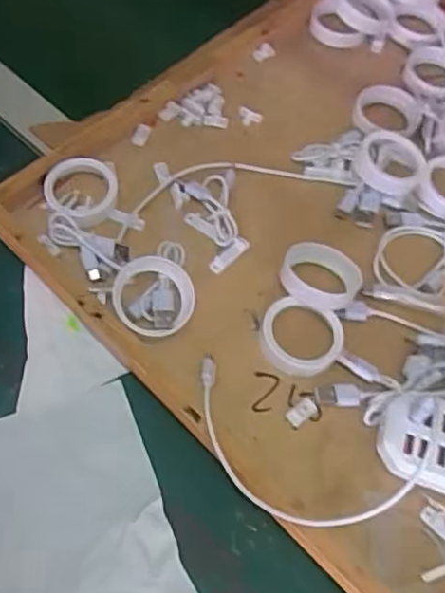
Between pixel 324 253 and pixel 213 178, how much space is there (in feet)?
0.334

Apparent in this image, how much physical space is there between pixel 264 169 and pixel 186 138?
69mm

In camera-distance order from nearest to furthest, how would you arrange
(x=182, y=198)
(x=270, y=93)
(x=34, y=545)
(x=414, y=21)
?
(x=34, y=545) < (x=182, y=198) < (x=270, y=93) < (x=414, y=21)

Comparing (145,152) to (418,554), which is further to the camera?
(145,152)

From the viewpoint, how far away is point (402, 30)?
1.917 ft

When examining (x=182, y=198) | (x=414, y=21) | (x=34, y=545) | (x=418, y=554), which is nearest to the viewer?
(x=34, y=545)

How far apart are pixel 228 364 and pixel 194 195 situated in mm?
134

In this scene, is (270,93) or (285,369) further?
(270,93)

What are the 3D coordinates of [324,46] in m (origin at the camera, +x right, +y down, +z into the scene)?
(0.092, -0.229, 0.580)

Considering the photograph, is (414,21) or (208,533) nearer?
(208,533)

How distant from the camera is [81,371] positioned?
1.284 feet

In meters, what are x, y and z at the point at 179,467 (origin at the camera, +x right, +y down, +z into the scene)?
(-0.027, 0.104, 0.373)

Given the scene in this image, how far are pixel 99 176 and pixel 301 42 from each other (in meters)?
0.243

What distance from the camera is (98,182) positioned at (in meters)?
0.465

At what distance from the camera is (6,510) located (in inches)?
13.35

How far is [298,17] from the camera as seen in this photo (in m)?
0.577

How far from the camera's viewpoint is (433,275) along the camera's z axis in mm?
458

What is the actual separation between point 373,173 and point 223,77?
152 mm

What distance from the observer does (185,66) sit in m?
0.519

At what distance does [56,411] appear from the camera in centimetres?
37.7

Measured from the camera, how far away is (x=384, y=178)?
0.486 meters

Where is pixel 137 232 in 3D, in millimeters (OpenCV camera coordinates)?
(-63, -46, 444)

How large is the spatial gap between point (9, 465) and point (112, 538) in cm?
7.4
